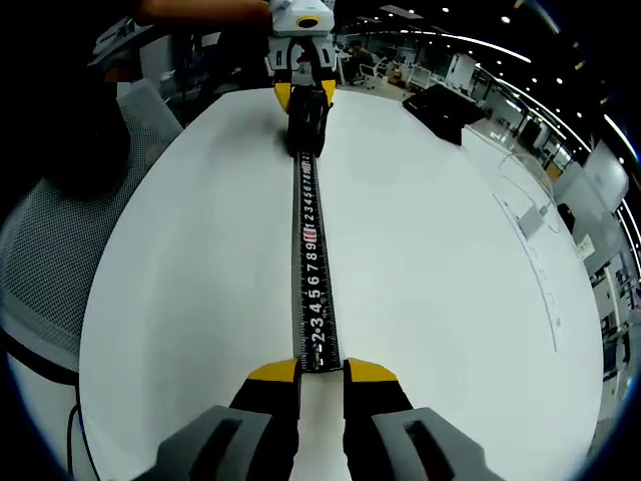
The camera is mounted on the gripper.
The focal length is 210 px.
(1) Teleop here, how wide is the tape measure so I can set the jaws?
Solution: 27 mm
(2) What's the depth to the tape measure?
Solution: 119 mm
